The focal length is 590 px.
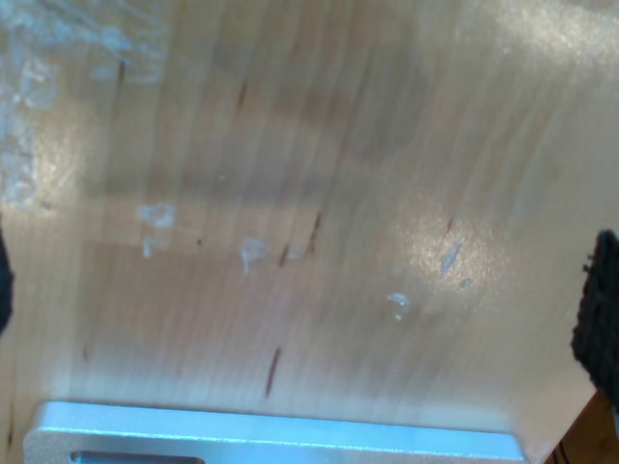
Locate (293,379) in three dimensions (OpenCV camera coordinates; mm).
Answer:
(-6, 37, 147)

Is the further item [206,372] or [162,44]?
[206,372]

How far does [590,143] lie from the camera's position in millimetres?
122

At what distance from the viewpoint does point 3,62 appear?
0.327 ft

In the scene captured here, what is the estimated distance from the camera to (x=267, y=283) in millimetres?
131

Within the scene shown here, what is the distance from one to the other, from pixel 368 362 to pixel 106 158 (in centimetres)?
7.9

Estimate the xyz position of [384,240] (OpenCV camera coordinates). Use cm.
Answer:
(1.5, 0.2, 12.8)

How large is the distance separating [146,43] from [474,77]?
60 mm

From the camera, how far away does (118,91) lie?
105 mm

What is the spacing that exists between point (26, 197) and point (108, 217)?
0.015m

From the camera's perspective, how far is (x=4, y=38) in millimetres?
98

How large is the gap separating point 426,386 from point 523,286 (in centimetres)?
3.7

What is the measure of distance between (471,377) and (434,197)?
57 mm

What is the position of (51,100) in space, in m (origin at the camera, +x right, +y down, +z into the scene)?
(-0.046, -0.023, 0.104)

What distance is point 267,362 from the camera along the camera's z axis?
0.468 ft

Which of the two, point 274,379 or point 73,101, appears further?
point 274,379

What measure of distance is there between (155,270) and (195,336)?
20 millimetres

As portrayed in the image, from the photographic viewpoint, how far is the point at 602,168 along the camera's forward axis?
0.412 feet

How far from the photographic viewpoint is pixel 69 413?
0.458ft

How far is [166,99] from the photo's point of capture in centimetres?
10.6
